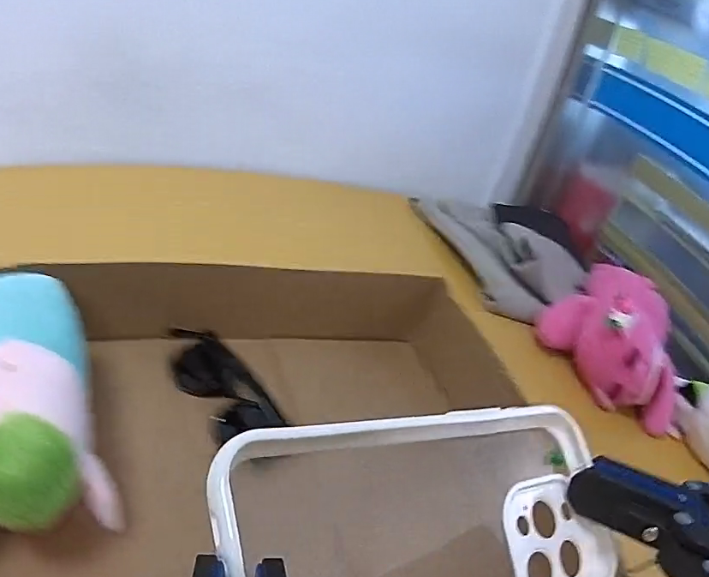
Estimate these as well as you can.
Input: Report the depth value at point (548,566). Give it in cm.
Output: Approximately 15.7cm.
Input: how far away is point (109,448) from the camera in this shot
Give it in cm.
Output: Approximately 32.9cm.
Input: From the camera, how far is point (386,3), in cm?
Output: Approximately 82.7cm.
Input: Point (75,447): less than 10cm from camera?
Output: No.
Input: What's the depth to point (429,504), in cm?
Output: Approximately 15.0cm.
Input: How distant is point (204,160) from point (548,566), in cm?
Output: Approximately 84.6cm.
